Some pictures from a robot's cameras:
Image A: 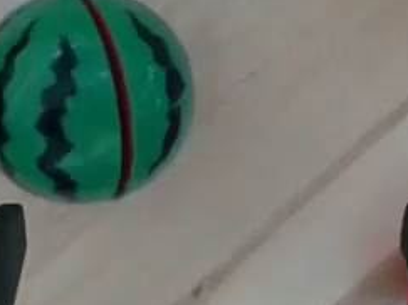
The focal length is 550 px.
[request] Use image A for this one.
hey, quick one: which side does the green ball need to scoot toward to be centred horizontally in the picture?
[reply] Right
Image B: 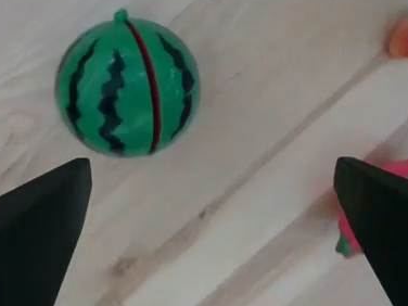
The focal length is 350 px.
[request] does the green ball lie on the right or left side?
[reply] Left
